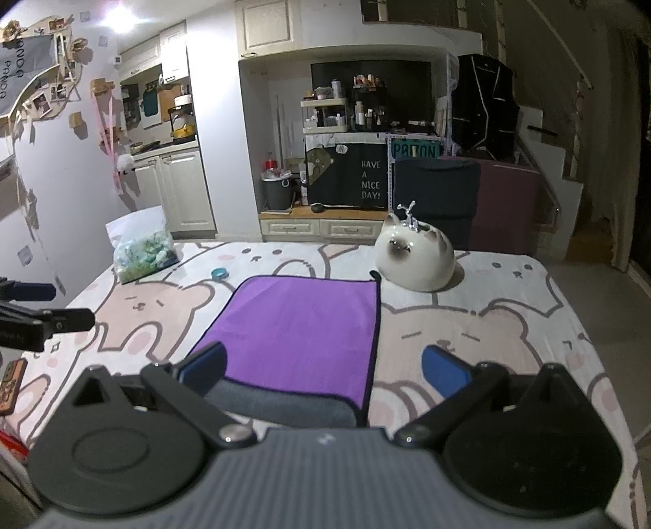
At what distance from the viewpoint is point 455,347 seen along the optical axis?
440 millimetres

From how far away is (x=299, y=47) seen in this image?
1.570 m

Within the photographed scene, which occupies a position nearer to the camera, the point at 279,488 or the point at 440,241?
the point at 279,488

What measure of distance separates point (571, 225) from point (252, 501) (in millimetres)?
2731

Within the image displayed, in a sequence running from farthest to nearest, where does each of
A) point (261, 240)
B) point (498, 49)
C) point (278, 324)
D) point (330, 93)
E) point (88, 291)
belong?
point (261, 240) → point (330, 93) → point (498, 49) → point (88, 291) → point (278, 324)

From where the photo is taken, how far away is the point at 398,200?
124.3 centimetres

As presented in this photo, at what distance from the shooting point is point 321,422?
34.3cm

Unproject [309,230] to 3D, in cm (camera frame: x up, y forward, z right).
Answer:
(38.7, 231.6, -13.3)

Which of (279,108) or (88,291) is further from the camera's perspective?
(279,108)

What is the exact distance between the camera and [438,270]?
0.541 meters

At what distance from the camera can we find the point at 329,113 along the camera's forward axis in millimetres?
1983

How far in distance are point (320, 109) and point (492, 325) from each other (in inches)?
79.71

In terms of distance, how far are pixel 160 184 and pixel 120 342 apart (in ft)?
8.018

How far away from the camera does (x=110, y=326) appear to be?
0.524 m

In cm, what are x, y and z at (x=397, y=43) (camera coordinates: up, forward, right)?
(151.7, 146.4, 45.0)

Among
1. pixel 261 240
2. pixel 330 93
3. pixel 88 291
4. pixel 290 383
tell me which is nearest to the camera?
pixel 290 383

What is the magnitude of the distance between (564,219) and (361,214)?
1677 millimetres

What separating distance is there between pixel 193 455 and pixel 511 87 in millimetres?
2264

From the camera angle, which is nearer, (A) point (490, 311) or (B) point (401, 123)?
(A) point (490, 311)

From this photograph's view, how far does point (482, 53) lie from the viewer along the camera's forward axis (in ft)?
4.452

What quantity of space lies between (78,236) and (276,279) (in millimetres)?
894

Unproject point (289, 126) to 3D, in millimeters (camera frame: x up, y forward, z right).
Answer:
(1300, 2307, -319)

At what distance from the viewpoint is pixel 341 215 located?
222.9 centimetres
